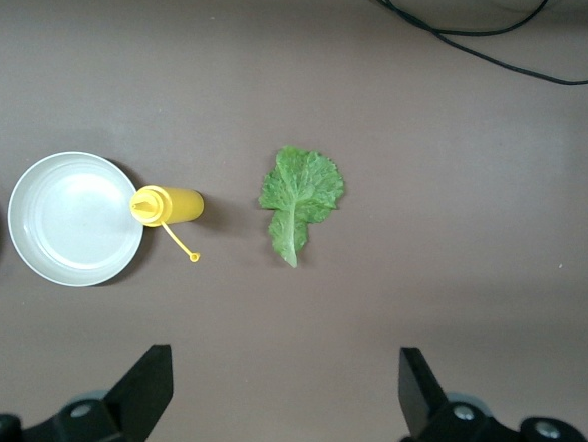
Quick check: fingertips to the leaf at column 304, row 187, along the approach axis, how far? Approx. 413 millimeters.
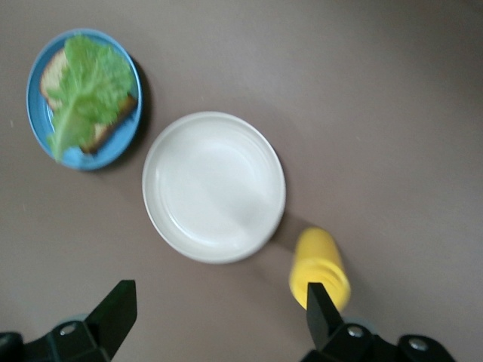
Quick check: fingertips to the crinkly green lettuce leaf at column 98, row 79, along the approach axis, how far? Approx. 258 millimeters.
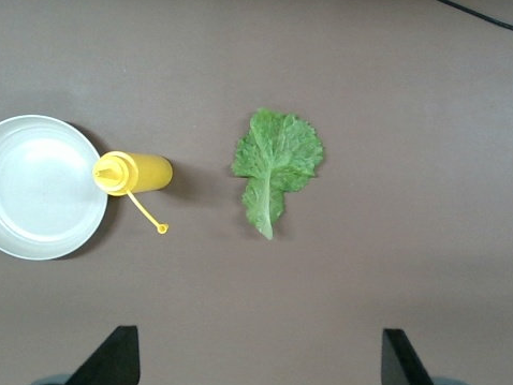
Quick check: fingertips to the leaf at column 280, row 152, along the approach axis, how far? Approx. 411 millimeters.
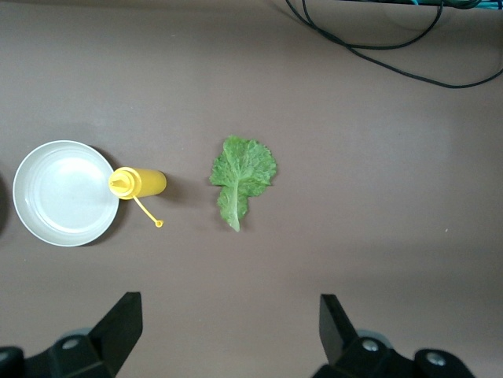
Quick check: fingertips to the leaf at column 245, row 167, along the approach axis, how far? Approx. 413 millimeters.
